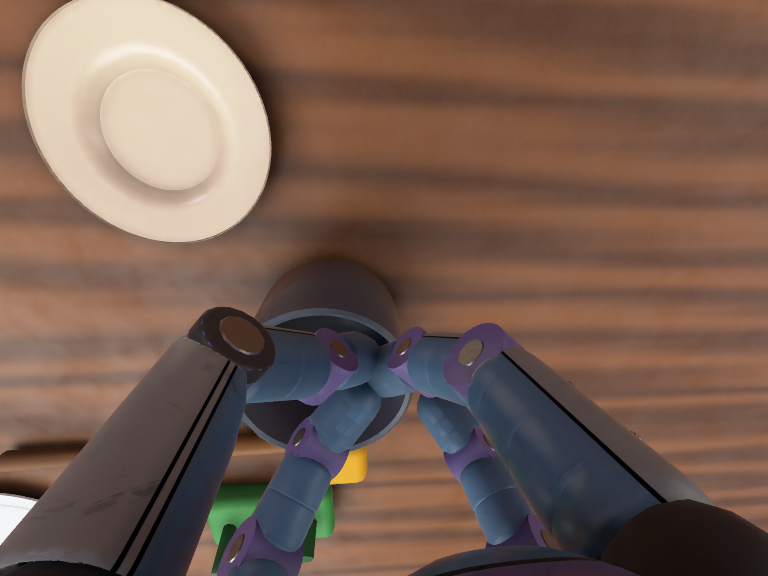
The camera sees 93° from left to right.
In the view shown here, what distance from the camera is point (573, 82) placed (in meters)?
0.217

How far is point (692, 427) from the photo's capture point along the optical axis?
1.151 ft

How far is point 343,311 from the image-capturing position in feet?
0.593

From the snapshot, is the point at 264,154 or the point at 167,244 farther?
the point at 167,244

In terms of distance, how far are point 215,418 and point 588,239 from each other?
0.874 feet

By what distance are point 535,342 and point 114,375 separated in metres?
0.326

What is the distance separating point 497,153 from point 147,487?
9.27 inches

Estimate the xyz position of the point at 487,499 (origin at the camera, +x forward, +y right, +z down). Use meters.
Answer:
(0.147, 0.041, 0.085)

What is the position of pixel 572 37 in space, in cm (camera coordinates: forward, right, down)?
(20.7, 10.6, -14.1)

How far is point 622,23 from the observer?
206 millimetres

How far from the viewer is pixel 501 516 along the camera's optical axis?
0.141 m

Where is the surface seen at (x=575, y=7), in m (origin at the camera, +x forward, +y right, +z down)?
(0.201, 0.105, -0.154)

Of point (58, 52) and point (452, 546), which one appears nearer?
point (58, 52)

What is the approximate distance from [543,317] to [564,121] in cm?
13.9

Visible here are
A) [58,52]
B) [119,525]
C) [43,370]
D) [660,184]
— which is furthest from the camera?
[43,370]

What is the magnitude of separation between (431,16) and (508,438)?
21.6 centimetres

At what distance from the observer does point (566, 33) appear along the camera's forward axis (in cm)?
20.6

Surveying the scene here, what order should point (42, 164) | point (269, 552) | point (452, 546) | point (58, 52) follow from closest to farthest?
1. point (269, 552)
2. point (58, 52)
3. point (42, 164)
4. point (452, 546)

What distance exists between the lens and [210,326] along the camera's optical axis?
0.088 m

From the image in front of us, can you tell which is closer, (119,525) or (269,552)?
(119,525)

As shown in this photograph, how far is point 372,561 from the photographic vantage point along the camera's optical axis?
1.316 feet

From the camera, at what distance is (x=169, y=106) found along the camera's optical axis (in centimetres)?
20.2

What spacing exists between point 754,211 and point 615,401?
17.9 centimetres
